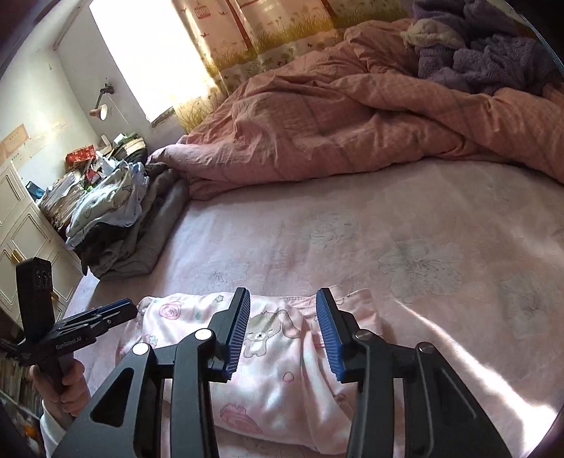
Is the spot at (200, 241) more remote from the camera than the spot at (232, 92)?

No.

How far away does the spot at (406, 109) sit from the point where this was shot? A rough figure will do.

~0.26 metres.

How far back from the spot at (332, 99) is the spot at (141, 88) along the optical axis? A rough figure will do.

~0.69 metres.

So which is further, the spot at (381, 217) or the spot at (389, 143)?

The spot at (389, 143).

